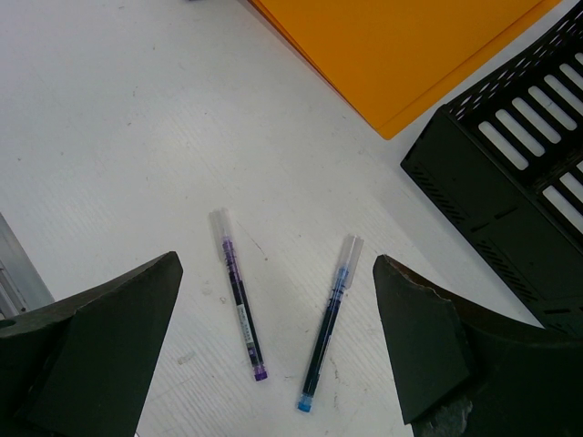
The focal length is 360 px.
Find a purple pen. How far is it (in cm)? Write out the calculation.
Position in the image: (219, 216)
Edges: (217, 209), (259, 380)
Apparent span = sqrt((259 - 217)^2 + (380 - 209)^2) = 176 px
Actual span: about 14.3 cm
Distance from the camera = focal length * actual span / apparent span = 360 * 14.3 / 176 = 29.2 cm
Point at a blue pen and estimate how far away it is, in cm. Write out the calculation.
Position in the image: (352, 243)
Edges: (304, 410), (355, 237)
Apparent span = sqrt((355 - 304)^2 + (410 - 237)^2) = 180 px
Actual span: about 14.2 cm
Distance from the camera = focal length * actual span / apparent span = 360 * 14.2 / 180 = 28.4 cm
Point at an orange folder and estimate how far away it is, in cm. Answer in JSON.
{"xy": [393, 55], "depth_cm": 36.1}
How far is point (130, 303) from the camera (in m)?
0.105
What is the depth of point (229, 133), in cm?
33.4
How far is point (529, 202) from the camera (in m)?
0.226
